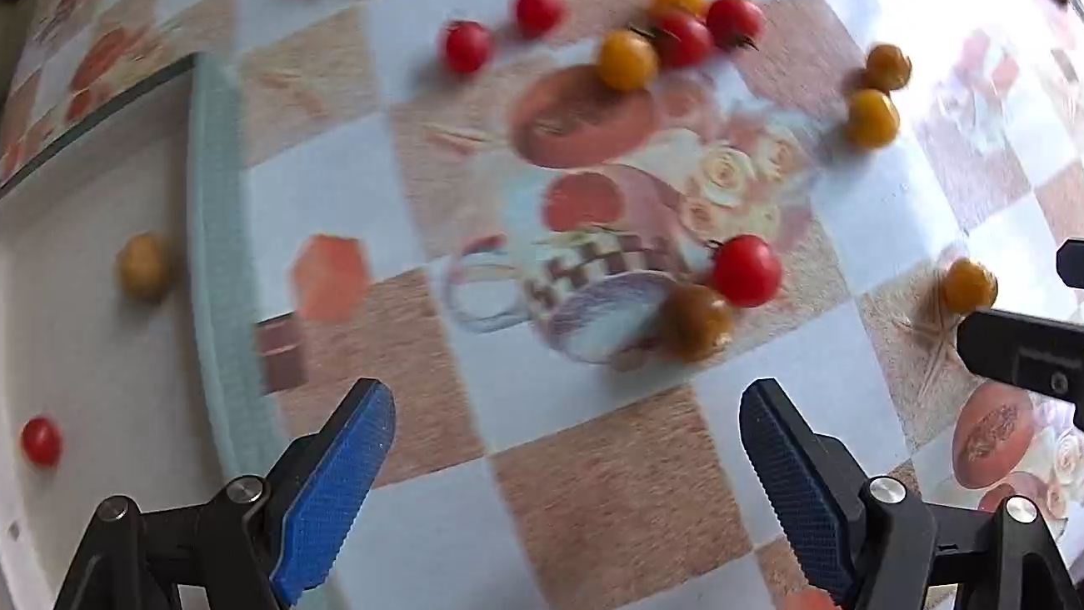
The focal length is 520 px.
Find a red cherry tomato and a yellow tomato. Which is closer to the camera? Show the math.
Red cherry tomato: pixel (745, 272), depth ≈ 14.3 cm
Yellow tomato: pixel (629, 62), depth ≈ 16.4 cm
Comparison: 14.3 < 16.4
Closer to the camera: red cherry tomato
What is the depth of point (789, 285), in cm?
15.8
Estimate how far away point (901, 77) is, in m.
0.17
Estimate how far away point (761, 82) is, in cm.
18.0
